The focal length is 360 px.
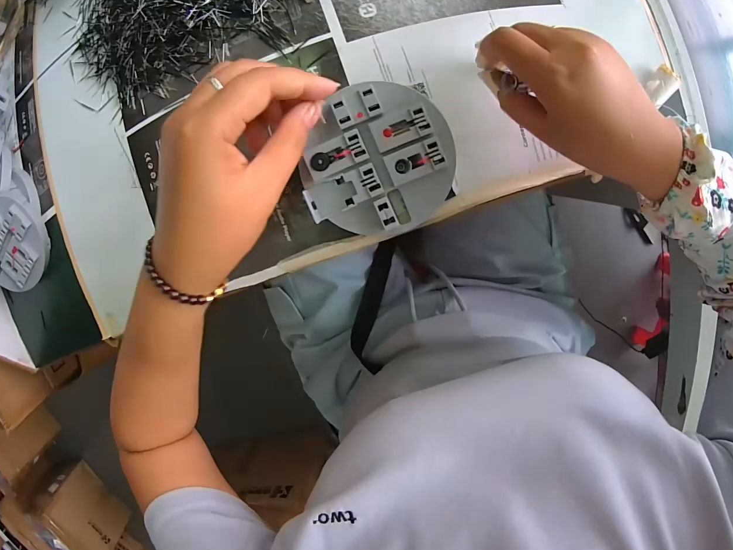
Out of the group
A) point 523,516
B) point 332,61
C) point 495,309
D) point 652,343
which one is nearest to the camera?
point 523,516

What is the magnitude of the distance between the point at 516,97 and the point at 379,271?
11.23 inches

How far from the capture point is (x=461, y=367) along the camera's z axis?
314mm

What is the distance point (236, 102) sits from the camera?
135mm

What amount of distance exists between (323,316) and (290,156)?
0.889 ft

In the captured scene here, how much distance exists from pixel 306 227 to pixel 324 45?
0.438ft

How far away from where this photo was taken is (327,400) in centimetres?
43.2

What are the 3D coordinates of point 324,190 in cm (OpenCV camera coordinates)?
(-2.8, -5.6, 23.2)

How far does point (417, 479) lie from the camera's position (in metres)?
0.172

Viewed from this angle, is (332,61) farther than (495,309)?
No

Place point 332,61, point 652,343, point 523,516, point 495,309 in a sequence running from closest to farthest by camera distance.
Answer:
point 523,516 < point 332,61 < point 495,309 < point 652,343

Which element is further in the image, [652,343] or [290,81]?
[652,343]

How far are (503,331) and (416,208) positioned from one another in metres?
0.179

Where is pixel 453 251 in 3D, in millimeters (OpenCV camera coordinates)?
(102, -27, 411)

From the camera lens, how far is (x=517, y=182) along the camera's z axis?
241 millimetres

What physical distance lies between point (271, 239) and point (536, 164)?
0.670 feet

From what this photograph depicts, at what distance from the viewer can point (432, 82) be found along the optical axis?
0.223m

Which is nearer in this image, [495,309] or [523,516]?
[523,516]

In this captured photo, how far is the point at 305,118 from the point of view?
172 mm

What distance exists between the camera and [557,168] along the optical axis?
23.9 cm

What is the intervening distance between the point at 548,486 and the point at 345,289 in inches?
11.88

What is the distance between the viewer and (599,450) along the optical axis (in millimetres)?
145

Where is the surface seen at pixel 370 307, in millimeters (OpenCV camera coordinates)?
(5, 37, 413)
